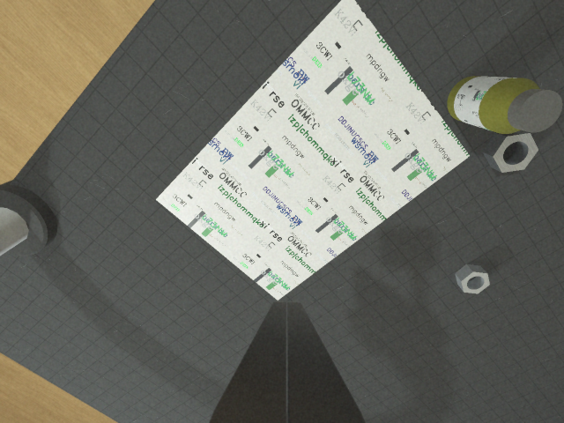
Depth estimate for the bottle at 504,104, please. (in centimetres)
24.4 cm
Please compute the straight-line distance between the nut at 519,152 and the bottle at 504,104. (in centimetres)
12.0 cm
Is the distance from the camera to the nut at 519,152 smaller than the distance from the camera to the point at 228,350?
yep
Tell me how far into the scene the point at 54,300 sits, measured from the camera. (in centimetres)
44.7 cm
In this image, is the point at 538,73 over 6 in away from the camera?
yep
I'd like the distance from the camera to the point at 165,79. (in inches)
12.6 in
